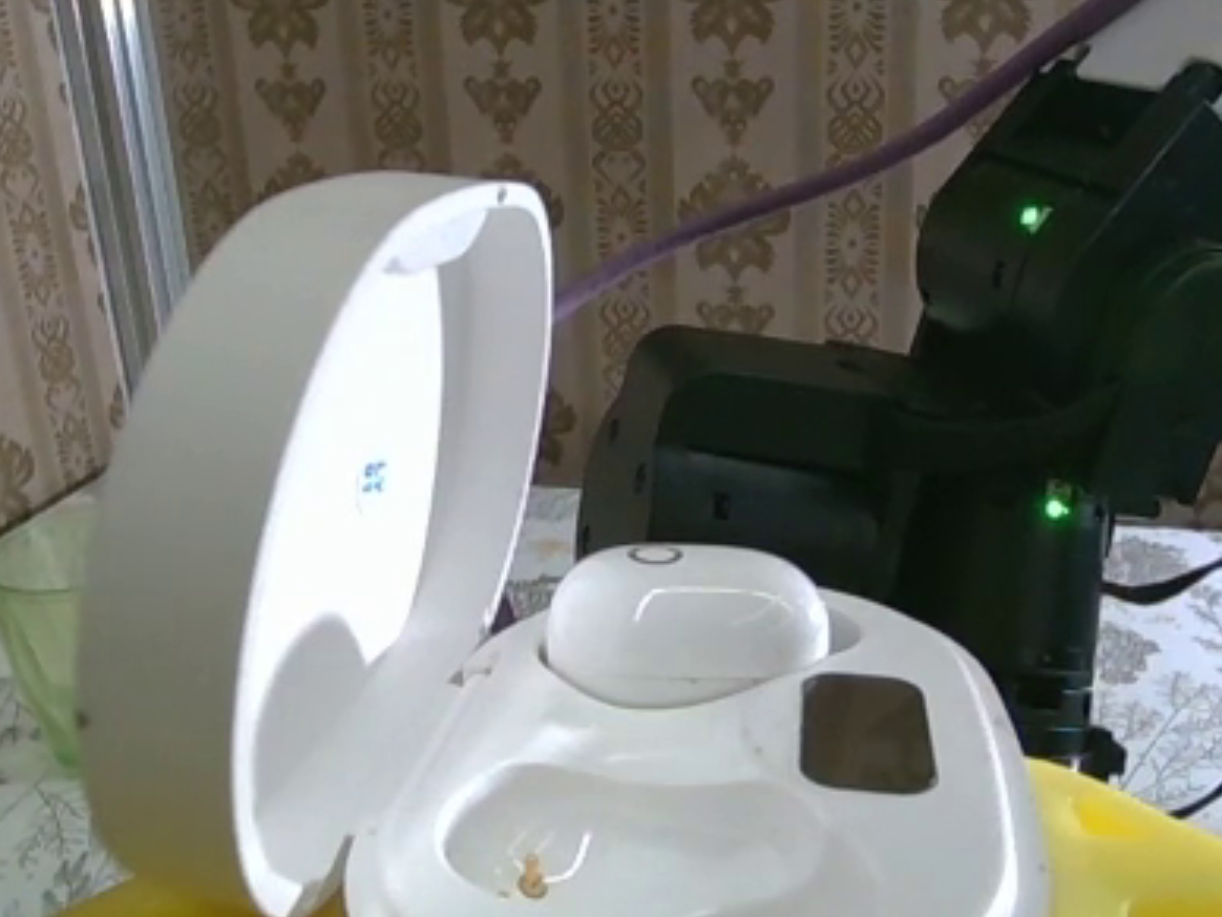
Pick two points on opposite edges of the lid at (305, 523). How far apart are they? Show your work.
Real span ≈ 4.1 cm
Edge pixels: (185, 886), (421, 177)
Span in pixels = √((421 - 185)² + (886 - 177)²) = 747 px
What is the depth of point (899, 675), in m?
0.087
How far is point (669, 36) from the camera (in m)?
0.710
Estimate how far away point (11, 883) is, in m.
0.436
